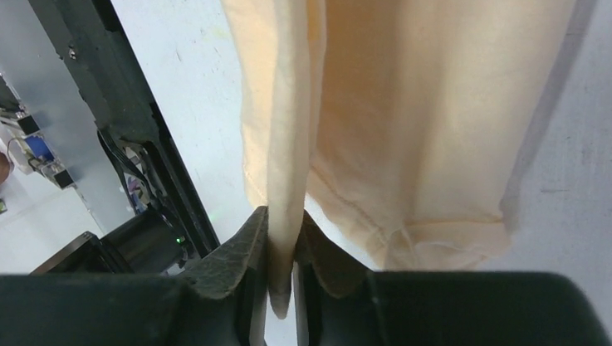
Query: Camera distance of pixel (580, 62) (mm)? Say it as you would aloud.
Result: eighty-nine millimetres
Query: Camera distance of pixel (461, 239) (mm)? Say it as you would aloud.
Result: one hundred thirty millimetres
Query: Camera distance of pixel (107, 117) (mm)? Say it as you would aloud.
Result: three hundred forty-two millimetres
